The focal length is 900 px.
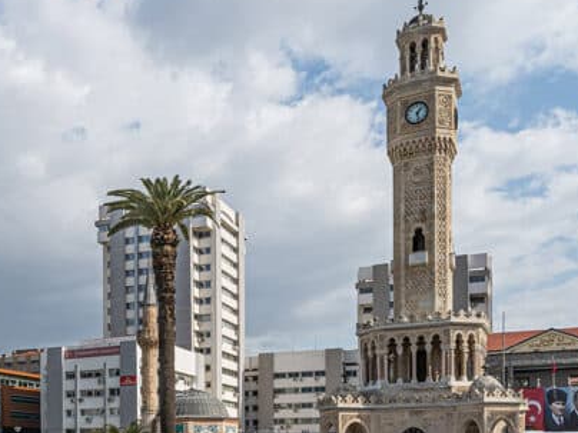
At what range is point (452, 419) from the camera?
35.7 m

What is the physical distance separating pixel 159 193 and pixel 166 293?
4.59 m

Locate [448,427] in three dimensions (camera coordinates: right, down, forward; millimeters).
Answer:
(6355, 8463, 35734)

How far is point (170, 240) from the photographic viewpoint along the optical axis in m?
40.0

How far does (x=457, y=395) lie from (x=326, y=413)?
558cm

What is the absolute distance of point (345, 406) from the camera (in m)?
37.1

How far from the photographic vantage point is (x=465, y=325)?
36.7 meters

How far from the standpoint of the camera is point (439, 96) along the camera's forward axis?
39517 millimetres

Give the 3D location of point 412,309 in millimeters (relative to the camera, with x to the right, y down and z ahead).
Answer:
(5231, 3969, 38256)

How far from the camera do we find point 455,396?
1409 inches

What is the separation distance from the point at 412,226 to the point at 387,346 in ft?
17.4

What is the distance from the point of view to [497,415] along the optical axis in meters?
34.7

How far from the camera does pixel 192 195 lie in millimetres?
41119

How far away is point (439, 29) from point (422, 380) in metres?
15.4

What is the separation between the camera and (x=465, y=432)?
116 feet

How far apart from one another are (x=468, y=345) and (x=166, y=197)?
571 inches

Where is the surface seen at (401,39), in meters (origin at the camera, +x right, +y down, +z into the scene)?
(5.01, -7.91, 41.31)

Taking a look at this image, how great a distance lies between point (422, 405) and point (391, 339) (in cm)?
310
